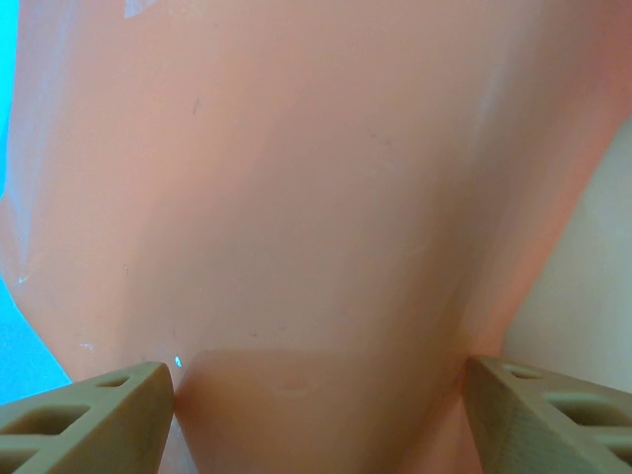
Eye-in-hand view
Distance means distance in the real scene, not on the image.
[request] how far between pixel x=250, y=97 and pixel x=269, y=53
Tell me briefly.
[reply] 1.2 cm
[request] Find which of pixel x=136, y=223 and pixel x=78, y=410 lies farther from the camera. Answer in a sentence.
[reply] Pixel x=136, y=223 is farther.
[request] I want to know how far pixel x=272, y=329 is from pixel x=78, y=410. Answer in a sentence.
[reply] They're about 4.1 cm apart.
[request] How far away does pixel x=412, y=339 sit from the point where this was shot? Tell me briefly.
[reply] Close to 8.6 cm.
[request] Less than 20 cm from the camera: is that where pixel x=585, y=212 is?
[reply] yes
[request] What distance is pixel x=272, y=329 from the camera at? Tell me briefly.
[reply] 9.0 cm or so.
